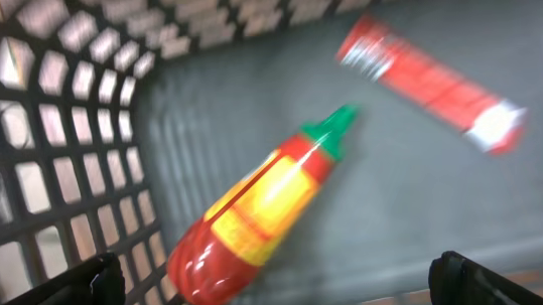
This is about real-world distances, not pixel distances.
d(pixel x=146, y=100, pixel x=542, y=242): 341 millimeters.
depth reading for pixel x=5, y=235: 159 millimeters.
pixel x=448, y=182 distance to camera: 261 millimeters.
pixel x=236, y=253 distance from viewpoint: 223 millimeters.
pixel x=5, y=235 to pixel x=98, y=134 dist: 91 millimeters.
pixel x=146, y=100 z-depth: 277 millimeters.
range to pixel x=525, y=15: 242 millimeters.
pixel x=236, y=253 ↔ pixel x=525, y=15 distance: 280 millimeters.
